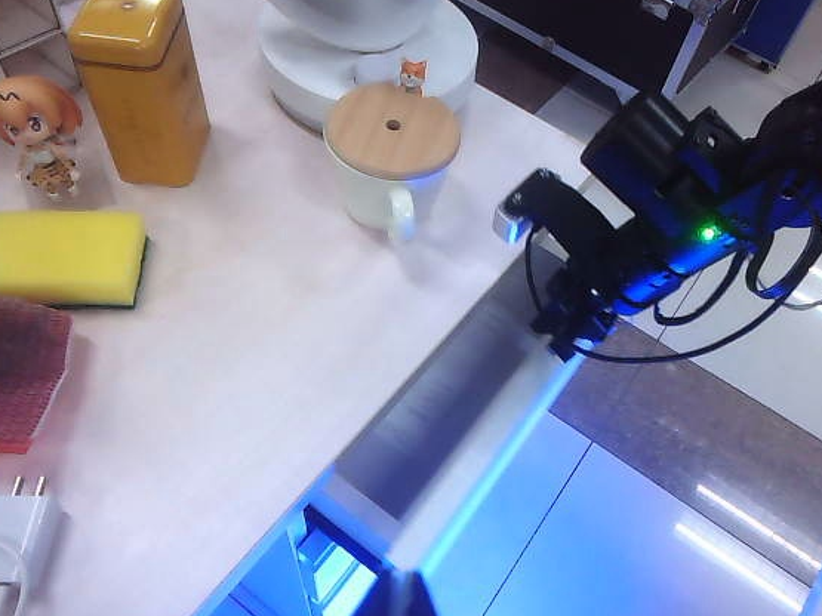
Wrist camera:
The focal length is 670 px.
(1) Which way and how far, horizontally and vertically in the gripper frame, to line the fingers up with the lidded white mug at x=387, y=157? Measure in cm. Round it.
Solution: left: 5 centimeters; down: 6 centimeters
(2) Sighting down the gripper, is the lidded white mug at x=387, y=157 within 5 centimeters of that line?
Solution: no
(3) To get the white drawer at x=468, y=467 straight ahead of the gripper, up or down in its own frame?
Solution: down
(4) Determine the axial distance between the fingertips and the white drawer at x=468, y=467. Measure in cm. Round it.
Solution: 31 centimeters
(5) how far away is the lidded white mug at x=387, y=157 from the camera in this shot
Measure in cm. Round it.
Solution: 50 centimeters
